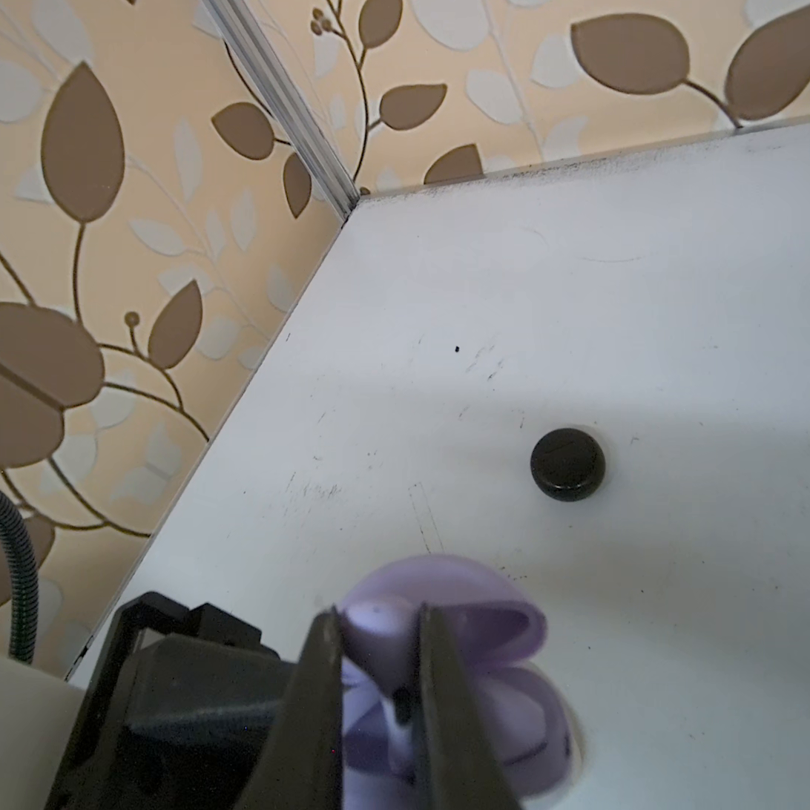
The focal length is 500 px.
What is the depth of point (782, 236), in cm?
38.6
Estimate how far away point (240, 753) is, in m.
0.132
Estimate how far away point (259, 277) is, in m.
0.715
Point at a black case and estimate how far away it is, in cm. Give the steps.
Pixel: (565, 463)
Edge pixels: (567, 427), (567, 501)
Span in the image = 501 − 427 = 74 px
True span ≈ 4.8 cm
Distance = focal length × true span ÷ span in the image = 500 × 4.8 ÷ 74 = 32.4 cm
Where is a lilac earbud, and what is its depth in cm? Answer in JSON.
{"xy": [372, 615], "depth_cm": 8.8}
